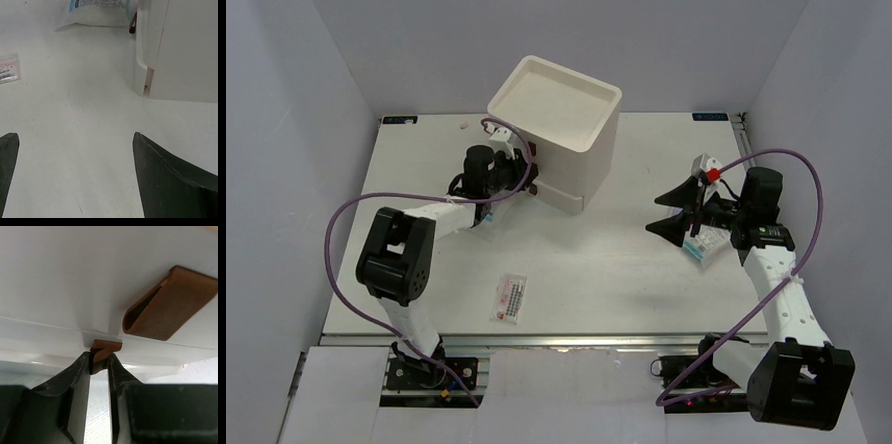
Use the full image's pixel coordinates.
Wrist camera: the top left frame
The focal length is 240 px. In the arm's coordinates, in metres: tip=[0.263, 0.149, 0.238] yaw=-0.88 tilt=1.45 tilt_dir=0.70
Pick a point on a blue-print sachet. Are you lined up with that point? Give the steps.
Blue-print sachet: at (97, 2)
Spot straight below the gripper: (93, 208)
Gap right in the picture: about 0.016 m
Gap up in the picture: about 0.385 m
Picture right, in the arm's axes = (cos(yaw), sin(yaw)) = (cos(-0.88), sin(-0.88)) = (0.637, -0.771)
Picture up, in the arm's axes = (-sin(yaw), cos(yaw)) = (0.771, 0.637)
Move = gap right * picture right + gap up * picture up = 0.016 * (0.637, -0.771) + 0.385 * (0.771, 0.637) = (0.307, 0.233) m
New position = tip + move = (0.263, 0.149) + (0.307, 0.233) = (0.570, 0.382) m
Length of the move = sqrt(0.307^2 + 0.233^2) = 0.385 m
Lined up (within 0.02 m)? 0.385 >= 0.02, so no
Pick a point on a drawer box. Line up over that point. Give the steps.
Drawer box: at (208, 30)
Spot straight below the gripper: (93, 208)
Gap right in the picture: about 0.144 m
Gap up in the picture: about 0.166 m
Picture right, in the arm's axes = (cos(yaw), sin(yaw)) = (cos(-0.88), sin(-0.88)) = (0.637, -0.771)
Picture up, in the arm's axes = (-sin(yaw), cos(yaw)) = (0.771, 0.637)
Move = gap right * picture right + gap up * picture up = 0.144 * (0.637, -0.771) + 0.166 * (0.771, 0.637) = (0.220, -0.005) m
New position = tip + move = (0.263, 0.149) + (0.220, -0.005) = (0.483, 0.144) m
Length of the move = sqrt(0.220^2 + (-0.005)^2) = 0.220 m
Lined up before moving (within 0.02 m)? 0.220 >= 0.02, so no
